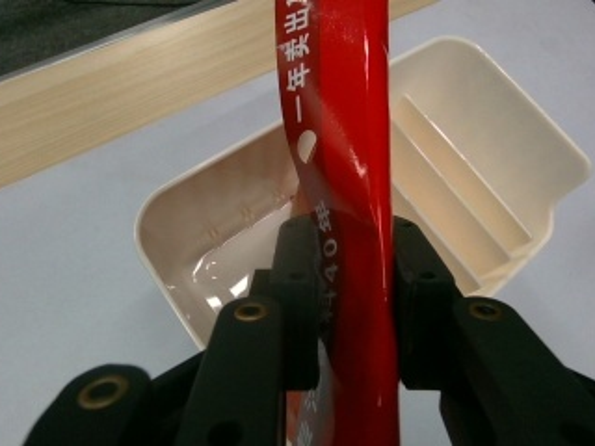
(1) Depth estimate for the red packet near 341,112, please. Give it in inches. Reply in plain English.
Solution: Roughly 3.5 inches.
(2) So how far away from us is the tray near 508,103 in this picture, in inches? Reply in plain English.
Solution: 10.0 inches.
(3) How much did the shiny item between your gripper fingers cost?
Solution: I can't tell its price from the photo.
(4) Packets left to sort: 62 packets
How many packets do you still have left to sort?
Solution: 62 packets
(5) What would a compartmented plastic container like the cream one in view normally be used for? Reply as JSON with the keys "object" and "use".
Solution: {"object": "cream plastic container", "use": "holding and sorting small items"}
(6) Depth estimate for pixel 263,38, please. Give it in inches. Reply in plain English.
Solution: That's 14.4 inches.
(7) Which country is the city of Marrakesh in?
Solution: Morocco
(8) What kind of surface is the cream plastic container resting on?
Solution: A smooth, pale grey-blue surface
